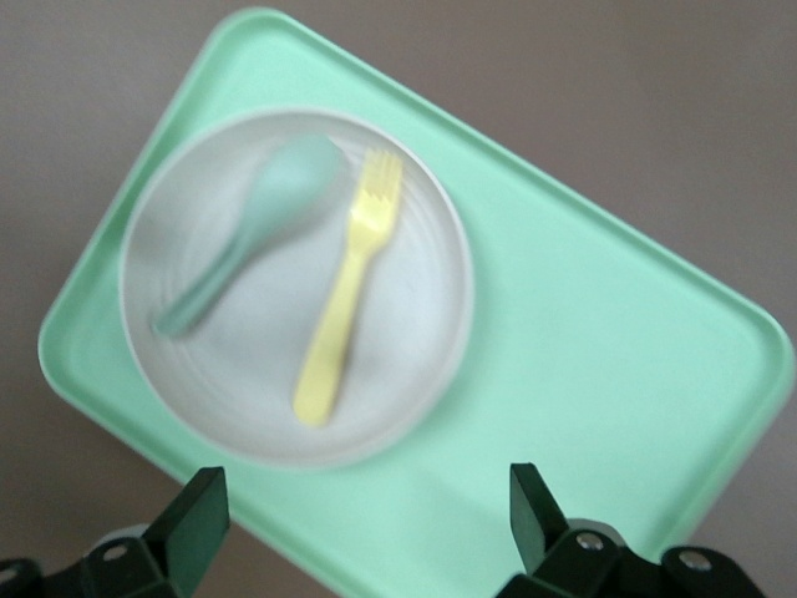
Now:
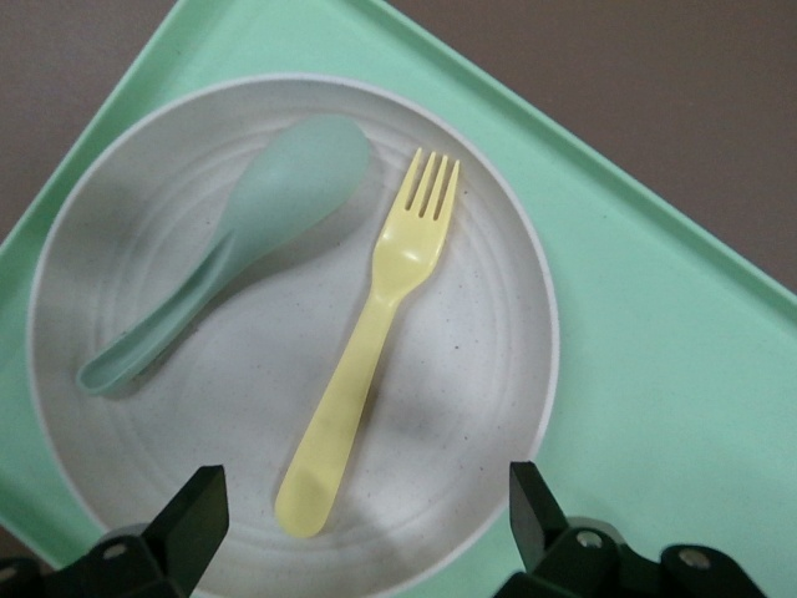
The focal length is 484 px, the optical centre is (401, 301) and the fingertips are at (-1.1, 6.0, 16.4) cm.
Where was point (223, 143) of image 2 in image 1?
[238, 159]
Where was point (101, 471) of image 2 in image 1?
[175, 388]
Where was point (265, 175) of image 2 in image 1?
[269, 179]
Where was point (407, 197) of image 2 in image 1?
[367, 185]
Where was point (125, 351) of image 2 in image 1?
[182, 307]
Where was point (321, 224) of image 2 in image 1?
[311, 209]
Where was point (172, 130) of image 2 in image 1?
[203, 152]
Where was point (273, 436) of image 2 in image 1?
[287, 358]
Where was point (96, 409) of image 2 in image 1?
[167, 347]
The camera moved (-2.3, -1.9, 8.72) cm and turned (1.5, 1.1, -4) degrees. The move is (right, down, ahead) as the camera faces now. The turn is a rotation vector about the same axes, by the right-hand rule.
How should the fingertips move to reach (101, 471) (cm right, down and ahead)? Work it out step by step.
Match in image 1: (175, 388)
Lens distortion: small
Corrected for the turn = (175, 388) rotated by (-1.5, -1.1, 4) degrees = (156, 385)
Disparity in y = 385 − 471 = -86 px
Pixels from centre = 385 − 301 = 84 px
Depth = (focal length × move down − pixels from centre × move ahead) ÷ disparity = (484 × (-1.9) − 84 × 8.72) ÷ (-86) = (-919.6 − 732.48) ÷ (-86) = -1652.08 ÷ (-86) = 19.2 cm
Right of the camera ≈ -12.1 cm
Down from the camera ≈ 6.9 cm
From the fingertips = (right, down, depth) − fingertips = (-12.1, 6.9, 19.2) − (-1.1, 6.0, 16.4) = (-11.0, 0.9, 2.8) cm
Would the fingertips close on that exact spot? no
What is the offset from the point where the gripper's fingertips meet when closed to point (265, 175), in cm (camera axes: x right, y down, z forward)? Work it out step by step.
Match in image 1: (269, 179)
Lens distortion: small
Corrected for the turn = (269, 179) rotated by (-1.5, -1.1, 4) degrees = (268, 183)
Disparity in y = 183 − 175 = 8 px, too small to triangulate
Depth ≈ 17.8 cm
Right of the camera = (x − centre x) × depth ÷ focal length = (265 − 401) × 17.8 ÷ 484 = -5.0 cm
Down from the camera = (y − centre y) × depth ÷ focal length = (175 − 301) × 17.8 ÷ 484 = -4.6 cm
From the fingertips = (right, down, depth) − fingertips = (-5.0, -4.6, 17.8) − (-1.1, 6.0, 16.4) = (-3.9, -10.6, 1.4) cm
Would the fingertips close on that exact spot? no
